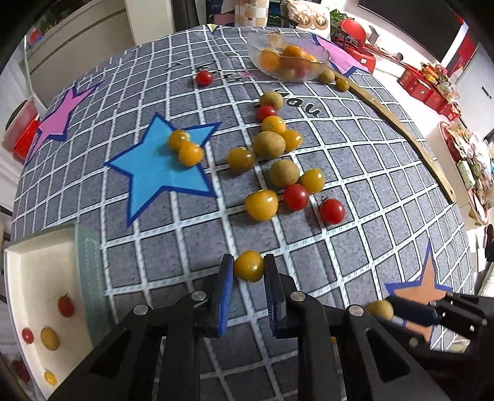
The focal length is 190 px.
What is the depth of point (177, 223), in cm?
14.7
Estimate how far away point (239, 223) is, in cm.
15.1
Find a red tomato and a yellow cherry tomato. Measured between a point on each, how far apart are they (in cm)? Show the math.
Red tomato: pixel (295, 195), depth ≈ 14.5 cm
Yellow cherry tomato: pixel (261, 204), depth ≈ 13.6 cm
Offset across the image ≈ 2.8 cm
Depth offset = 14.5 - 13.6 = 0.9 cm
Distance = sqrt(offset across the image^2 + depth offset^2) = sqrt(2.8^2 + 0.9^2) = 2.9 cm
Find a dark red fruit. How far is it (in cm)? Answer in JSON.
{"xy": [266, 110], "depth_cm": 17.6}
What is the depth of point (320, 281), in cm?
13.8
